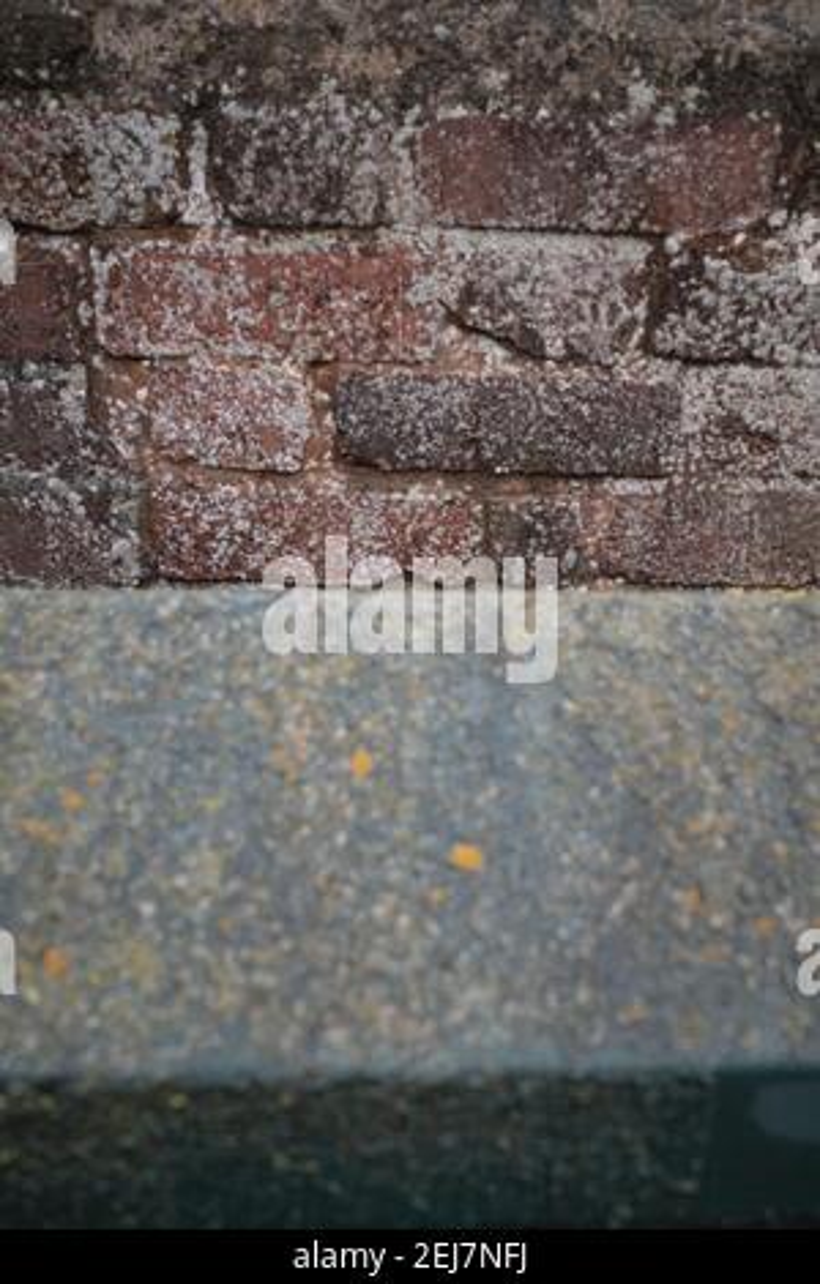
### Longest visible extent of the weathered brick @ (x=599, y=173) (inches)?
About 8 inches.

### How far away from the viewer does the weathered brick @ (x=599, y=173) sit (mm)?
About 981 millimetres.

